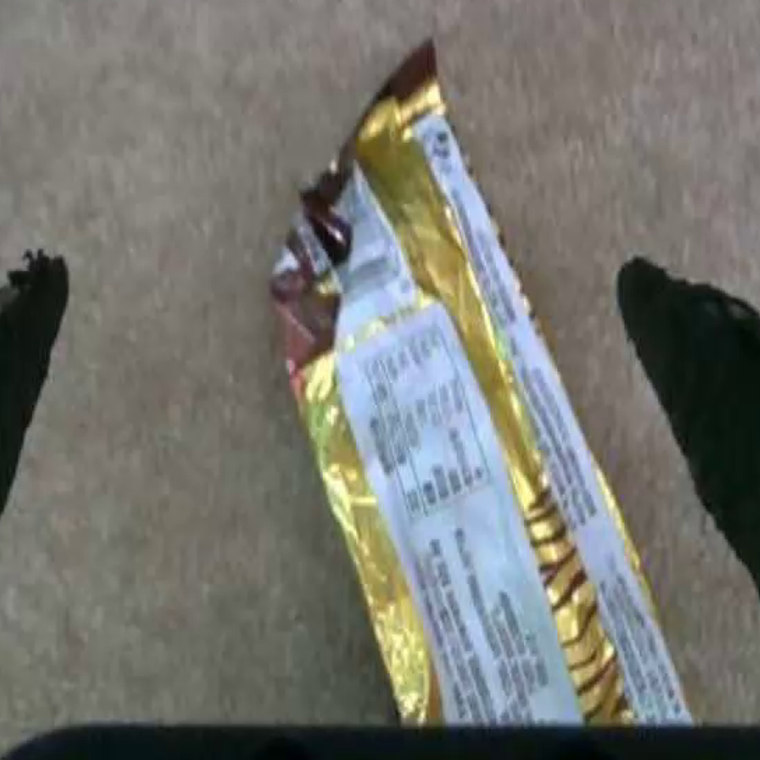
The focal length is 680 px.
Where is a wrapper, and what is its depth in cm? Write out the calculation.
Pixel: (478, 514)
Edges: (316, 463), (560, 381)
Size in pixels = √((560 − 316)² + (463 − 381)²) = 257 px
Real size ≈ 6.6 cm
Distance = focal length × real size ÷ size in pixels = 680 × 6.6 ÷ 257 = 17.5 cm
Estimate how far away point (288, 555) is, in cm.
18.3
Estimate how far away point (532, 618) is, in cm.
16.5
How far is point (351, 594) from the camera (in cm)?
18.1
